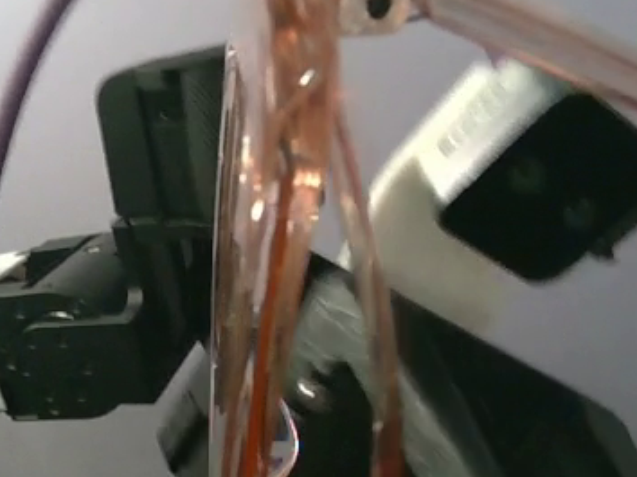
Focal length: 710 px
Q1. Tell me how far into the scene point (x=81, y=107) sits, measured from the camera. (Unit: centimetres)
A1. 59.7 centimetres

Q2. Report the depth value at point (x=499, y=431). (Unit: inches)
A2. 7.1 inches

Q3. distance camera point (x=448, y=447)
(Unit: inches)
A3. 4.7 inches

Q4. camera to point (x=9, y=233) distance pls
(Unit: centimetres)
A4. 62.4 centimetres

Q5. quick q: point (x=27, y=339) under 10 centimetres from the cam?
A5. no

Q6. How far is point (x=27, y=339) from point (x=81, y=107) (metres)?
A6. 0.386 metres

